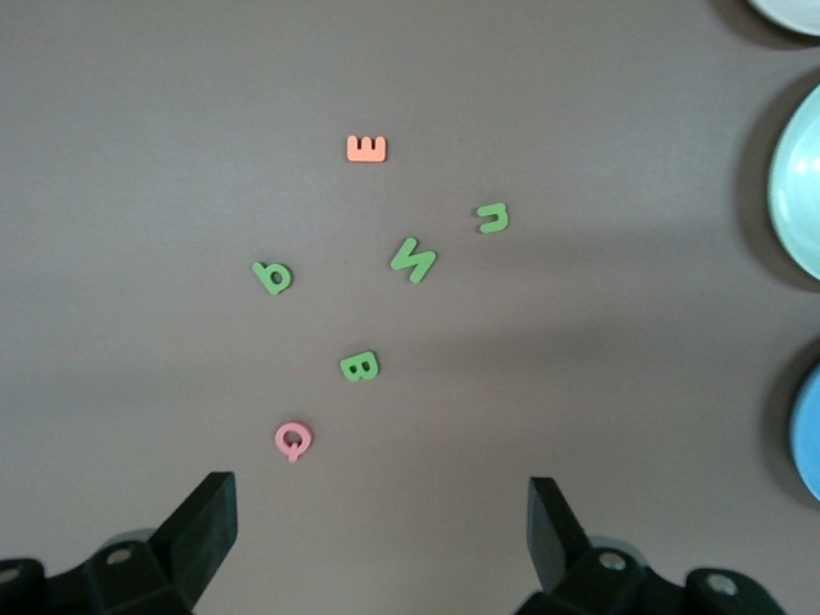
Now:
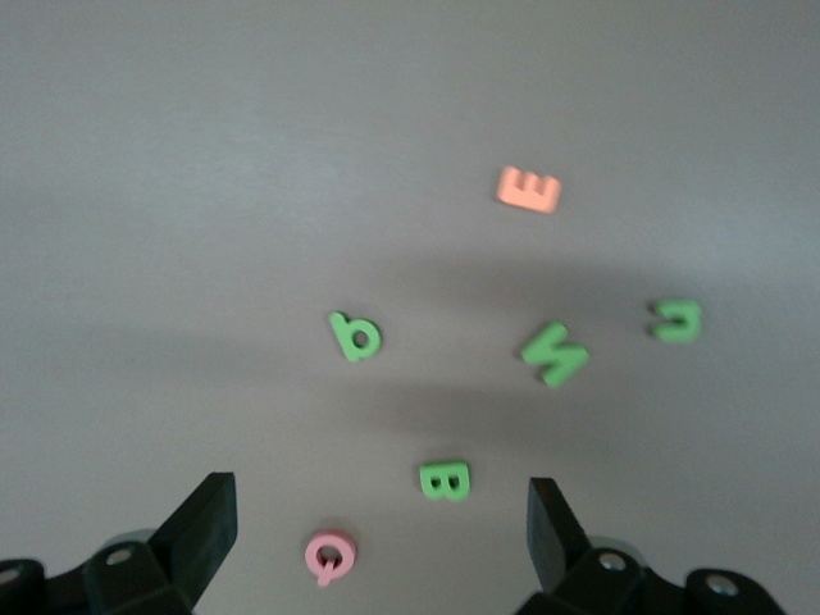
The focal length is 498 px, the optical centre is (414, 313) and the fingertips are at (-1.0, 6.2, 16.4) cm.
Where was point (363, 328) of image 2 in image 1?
[276, 269]
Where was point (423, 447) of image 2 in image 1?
[340, 346]
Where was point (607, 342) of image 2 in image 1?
[448, 243]
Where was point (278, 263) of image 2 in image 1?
[208, 237]
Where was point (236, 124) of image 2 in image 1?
[157, 147]
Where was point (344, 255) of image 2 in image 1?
[252, 221]
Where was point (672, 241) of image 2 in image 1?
[475, 162]
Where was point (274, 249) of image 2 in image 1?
[204, 227]
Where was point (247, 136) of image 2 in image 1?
[167, 153]
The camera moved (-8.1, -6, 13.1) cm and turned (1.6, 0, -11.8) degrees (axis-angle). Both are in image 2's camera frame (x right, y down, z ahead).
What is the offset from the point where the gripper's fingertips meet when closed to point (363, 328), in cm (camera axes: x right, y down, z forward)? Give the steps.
In image 1: (276, 269)
Lens distortion: small
Corrected for the turn = (276, 269) rotated by (-1.6, 0, 11.8) degrees = (287, 256)
Parallax in x = 287 - 363 = -76 px
Pixels from centre = 287 - 414 = -127 px
Depth = (focal length · move right - pixels from centre · move ahead) / parallax = (498 · (-8.1) - (-127) · 13.1) / (-76) = (-4033.8 - (-1663.7)) / (-76) = -2370.1 / (-76) = 31.2 cm
Right of the camera = (x - centre x) · depth / focal length = (363 - 414) · 31.2 / 498 = -3.2 cm
Down from the camera = (y - centre y) · depth / focal length = (328 - 313) · 31.2 / 498 = 0.9 cm
Offset = (right, down, depth) - fingertips = (-3.2, 0.9, 31.2) - (-1.0, 6.2, 16.4) = (-2.2, -5.3, 14.8) cm
Would the fingertips close on that exact spot? no
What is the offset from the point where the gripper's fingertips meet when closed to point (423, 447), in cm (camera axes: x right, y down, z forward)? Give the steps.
In image 1: (340, 346)
Lens distortion: small
Corrected for the turn = (340, 346) rotated by (-1.6, 0, 11.8) degrees = (333, 344)
Parallax in y = 344 - 447 = -103 px
Pixels from centre = 344 - 313 = 31 px
Depth = (focal length · move down - pixels from centre · move ahead) / parallax = (498 · (-6) - 31 · 13.1) / (-103) = (-2988 - 406.1) / (-103) = -3394.1 / (-103) = 33.0 cm
Right of the camera = (x - centre x) · depth / focal length = (423 - 414) · 33.0 / 498 = 0.6 cm
Down from the camera = (y - centre y) · depth / focal length = (447 - 313) · 33.0 / 498 = 8.9 cm
Offset = (right, down, depth) - fingertips = (0.6, 8.9, 33.0) - (-1.0, 6.2, 16.4) = (1.6, 2.7, 16.6) cm
Would the fingertips close on that exact spot? no
